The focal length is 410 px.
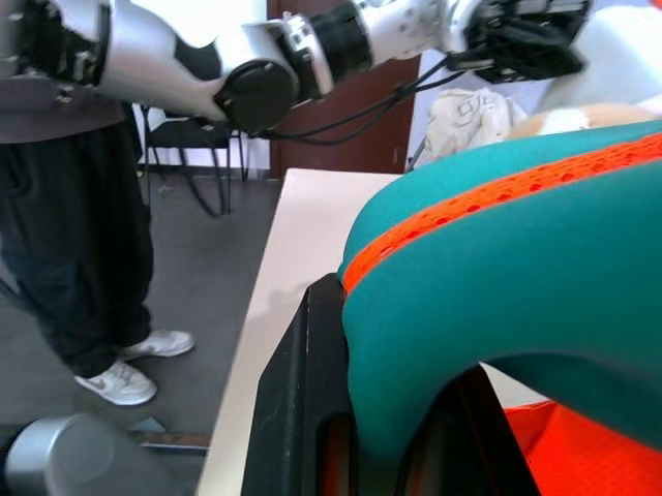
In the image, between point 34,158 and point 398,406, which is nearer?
point 398,406

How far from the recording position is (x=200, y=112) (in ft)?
1.01

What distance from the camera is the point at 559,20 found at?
10.90 inches

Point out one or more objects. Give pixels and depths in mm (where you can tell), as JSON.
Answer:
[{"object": "person", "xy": [73, 206], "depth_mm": 881}, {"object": "teal strap", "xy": [517, 270]}]

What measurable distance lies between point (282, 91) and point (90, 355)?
43.25 inches

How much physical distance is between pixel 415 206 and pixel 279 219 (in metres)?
0.51

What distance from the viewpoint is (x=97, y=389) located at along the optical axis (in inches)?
46.50

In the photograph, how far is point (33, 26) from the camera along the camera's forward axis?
0.24 m

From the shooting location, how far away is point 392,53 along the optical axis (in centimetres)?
33.7

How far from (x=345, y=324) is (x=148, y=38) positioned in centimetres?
28.9

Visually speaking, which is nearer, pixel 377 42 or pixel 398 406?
pixel 398 406

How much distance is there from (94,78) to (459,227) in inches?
11.62

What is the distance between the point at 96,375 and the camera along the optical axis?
3.849ft

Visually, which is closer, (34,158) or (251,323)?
(251,323)

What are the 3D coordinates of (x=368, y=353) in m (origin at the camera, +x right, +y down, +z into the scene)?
(0.006, 0.015, 0.057)

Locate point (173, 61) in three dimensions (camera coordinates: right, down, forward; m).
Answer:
(-0.107, -0.131, 0.284)

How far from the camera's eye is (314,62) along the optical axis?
320mm

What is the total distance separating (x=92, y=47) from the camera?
0.847 ft
